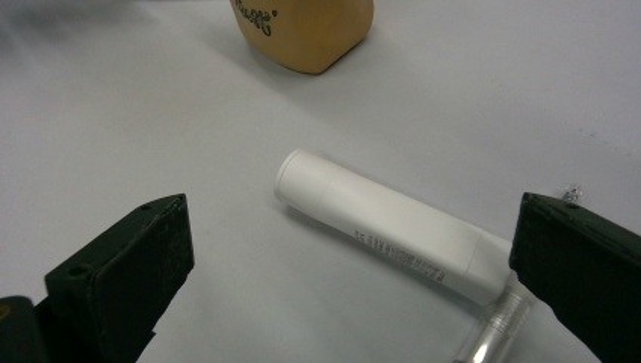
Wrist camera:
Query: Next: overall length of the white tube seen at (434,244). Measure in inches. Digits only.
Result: 3.4
